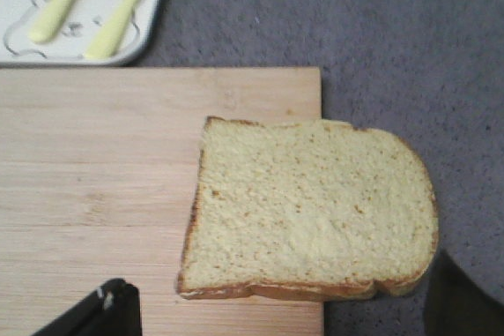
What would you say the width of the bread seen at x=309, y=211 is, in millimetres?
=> About 140 mm.
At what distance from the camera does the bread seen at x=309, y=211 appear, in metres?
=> About 0.253 m.
